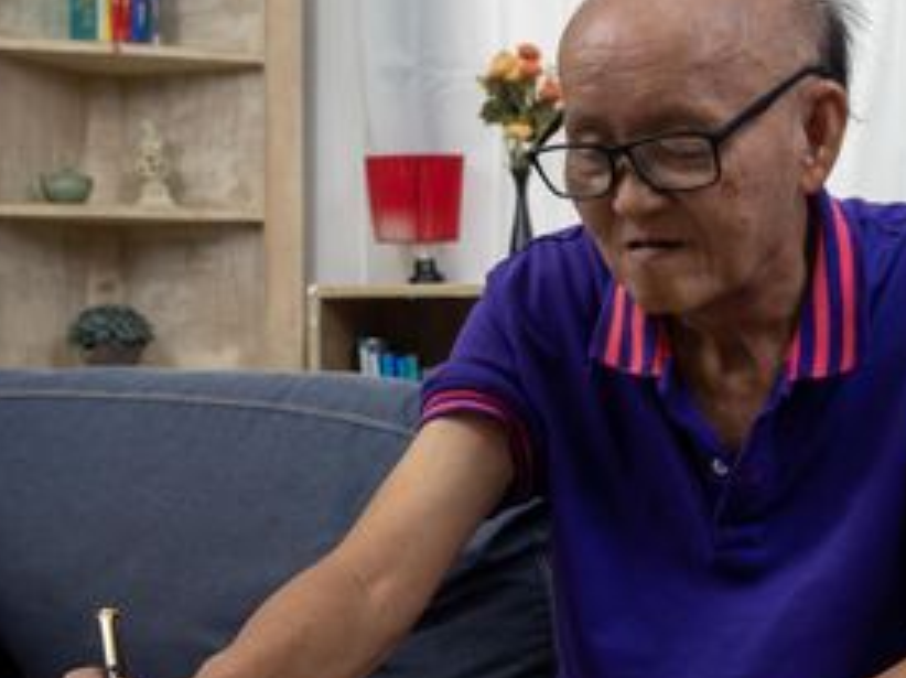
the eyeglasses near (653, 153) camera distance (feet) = 5.3
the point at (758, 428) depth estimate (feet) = 5.5
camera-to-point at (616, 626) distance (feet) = 5.6
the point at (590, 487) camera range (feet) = 5.7
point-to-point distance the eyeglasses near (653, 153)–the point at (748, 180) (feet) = 0.2
